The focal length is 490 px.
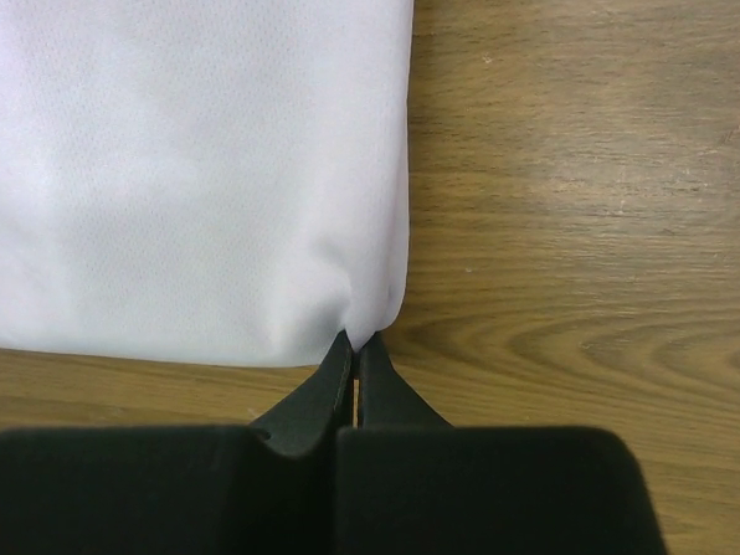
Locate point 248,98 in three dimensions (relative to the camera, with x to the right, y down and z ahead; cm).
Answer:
(-2.9, -4.4, 11.9)

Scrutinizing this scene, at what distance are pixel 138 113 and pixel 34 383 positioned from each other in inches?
5.08

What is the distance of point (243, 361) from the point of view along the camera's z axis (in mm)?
159

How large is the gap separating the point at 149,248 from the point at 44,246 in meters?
0.034

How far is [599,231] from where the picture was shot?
12.2cm

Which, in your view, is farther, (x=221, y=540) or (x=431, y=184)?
(x=431, y=184)

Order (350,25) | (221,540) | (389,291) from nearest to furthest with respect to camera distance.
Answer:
(221,540)
(350,25)
(389,291)

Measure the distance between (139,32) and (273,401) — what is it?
0.390 feet

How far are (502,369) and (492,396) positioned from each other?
12 mm

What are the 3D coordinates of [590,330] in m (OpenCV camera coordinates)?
(0.062, 0.015, 0.136)

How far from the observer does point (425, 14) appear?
105 mm

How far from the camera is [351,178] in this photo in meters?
0.122

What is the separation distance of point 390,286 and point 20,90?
0.110 meters

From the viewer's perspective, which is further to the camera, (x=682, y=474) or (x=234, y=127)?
(x=682, y=474)

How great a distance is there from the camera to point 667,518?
16.7cm

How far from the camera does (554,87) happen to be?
0.353 ft

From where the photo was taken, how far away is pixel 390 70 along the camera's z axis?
10.8 cm

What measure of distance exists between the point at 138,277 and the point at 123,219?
1.9 cm

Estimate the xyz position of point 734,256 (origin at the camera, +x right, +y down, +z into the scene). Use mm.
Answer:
(91, -5, 118)

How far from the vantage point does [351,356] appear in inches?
4.82

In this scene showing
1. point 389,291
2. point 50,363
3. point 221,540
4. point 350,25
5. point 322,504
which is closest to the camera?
point 221,540

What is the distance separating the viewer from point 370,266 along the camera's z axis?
5.13 inches
